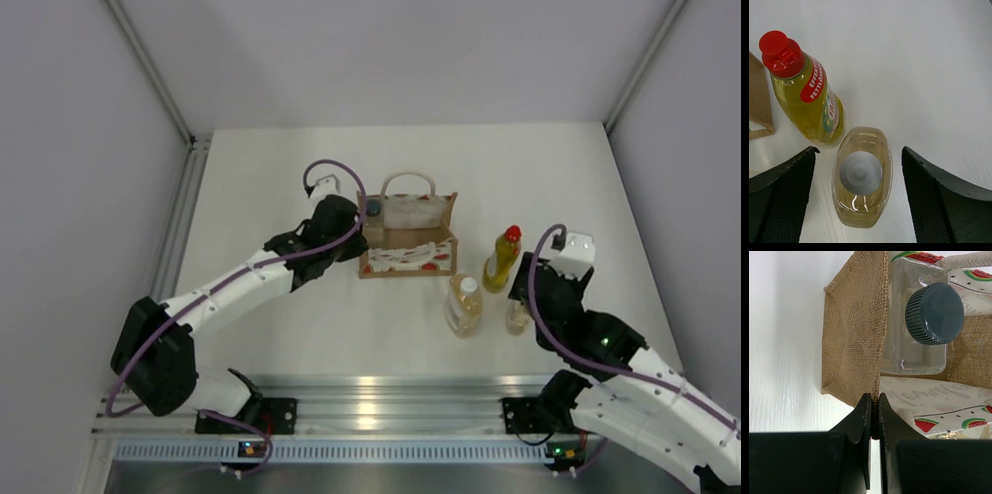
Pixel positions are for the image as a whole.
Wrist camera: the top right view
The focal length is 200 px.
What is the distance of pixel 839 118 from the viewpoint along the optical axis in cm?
28.8

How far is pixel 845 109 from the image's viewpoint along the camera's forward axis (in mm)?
338

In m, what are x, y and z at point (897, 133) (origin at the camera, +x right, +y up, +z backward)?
(0.044, -0.019, -0.326)

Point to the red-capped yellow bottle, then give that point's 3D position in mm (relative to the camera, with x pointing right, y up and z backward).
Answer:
(804, 93), at (-57, 24, -170)

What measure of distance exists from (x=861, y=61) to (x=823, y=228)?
0.280 meters

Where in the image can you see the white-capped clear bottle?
[861,174]

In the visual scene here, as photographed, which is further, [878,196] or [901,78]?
[901,78]

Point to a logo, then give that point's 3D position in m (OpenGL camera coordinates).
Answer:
(830,115), at (-0.047, 0.007, -0.236)

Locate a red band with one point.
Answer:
[815, 81]

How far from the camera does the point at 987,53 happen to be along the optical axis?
368mm

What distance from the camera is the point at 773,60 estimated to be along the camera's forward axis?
0.138m

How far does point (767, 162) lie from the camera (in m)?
0.311

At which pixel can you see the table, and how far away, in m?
(929,60), 0.365 m

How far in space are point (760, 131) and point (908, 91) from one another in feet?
0.841

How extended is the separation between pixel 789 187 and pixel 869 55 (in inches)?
12.48

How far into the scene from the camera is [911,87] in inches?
13.74

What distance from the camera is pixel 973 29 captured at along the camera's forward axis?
1.259 ft

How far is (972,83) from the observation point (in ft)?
1.153

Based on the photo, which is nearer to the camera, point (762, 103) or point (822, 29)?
point (762, 103)

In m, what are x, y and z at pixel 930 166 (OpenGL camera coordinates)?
(0.031, -0.024, -0.106)

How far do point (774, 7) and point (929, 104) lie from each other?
364mm
